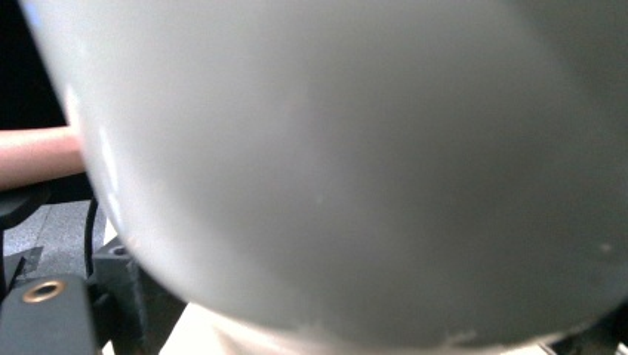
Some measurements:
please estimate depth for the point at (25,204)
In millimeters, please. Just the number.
336
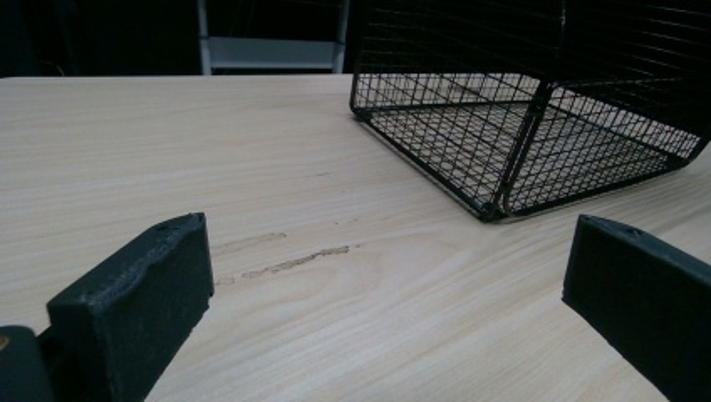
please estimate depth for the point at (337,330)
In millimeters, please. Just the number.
169
